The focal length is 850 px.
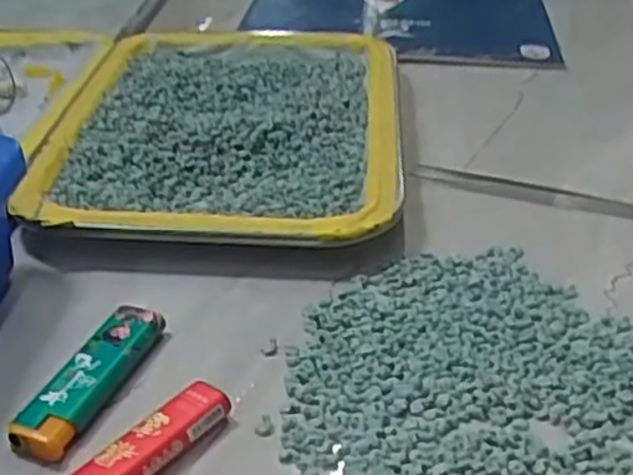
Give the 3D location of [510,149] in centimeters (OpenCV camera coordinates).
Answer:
(11.5, -5.2, 50.9)

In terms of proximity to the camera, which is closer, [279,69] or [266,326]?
[266,326]

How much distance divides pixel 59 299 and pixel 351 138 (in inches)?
7.38

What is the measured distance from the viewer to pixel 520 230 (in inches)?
17.07

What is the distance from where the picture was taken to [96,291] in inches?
15.33

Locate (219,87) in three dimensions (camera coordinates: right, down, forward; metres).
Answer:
(-0.064, -0.098, 0.558)

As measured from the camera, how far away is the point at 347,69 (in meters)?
0.573

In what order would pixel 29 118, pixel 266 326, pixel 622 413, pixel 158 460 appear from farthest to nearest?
1. pixel 29 118
2. pixel 266 326
3. pixel 622 413
4. pixel 158 460

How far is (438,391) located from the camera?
1.053ft

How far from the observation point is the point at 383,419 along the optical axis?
1.017 feet

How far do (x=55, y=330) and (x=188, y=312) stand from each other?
0.192 feet

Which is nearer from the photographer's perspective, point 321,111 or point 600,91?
point 321,111

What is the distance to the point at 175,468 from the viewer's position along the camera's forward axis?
0.290m

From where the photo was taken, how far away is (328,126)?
490mm

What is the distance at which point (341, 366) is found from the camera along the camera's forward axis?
0.333 metres

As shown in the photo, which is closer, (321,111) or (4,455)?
(4,455)

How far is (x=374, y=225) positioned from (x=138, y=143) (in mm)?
149

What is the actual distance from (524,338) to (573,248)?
0.092 metres

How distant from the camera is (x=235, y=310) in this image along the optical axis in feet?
1.225

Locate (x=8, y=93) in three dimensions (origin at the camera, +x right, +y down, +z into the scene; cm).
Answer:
(-20.8, -9.7, 56.6)

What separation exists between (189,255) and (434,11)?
18.63 inches

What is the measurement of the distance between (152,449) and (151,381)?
0.160 feet

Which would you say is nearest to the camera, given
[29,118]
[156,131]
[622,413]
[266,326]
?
[622,413]
